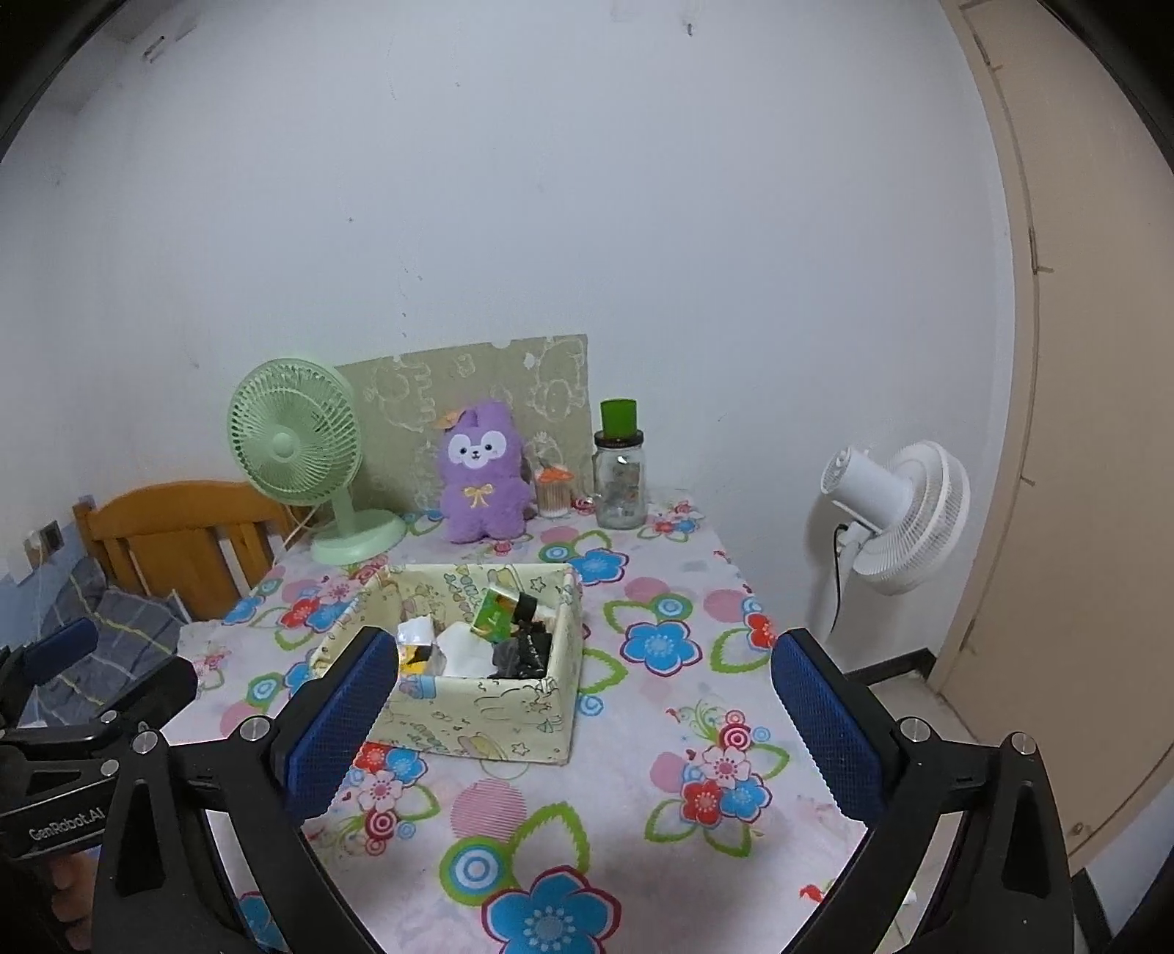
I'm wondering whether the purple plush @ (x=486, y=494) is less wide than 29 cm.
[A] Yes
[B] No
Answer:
A
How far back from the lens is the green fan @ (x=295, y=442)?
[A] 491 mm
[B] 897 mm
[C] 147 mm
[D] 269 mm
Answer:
A
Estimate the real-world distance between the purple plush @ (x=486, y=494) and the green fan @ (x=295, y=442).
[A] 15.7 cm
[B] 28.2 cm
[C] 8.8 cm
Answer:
B
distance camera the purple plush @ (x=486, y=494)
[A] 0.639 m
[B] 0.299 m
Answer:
A
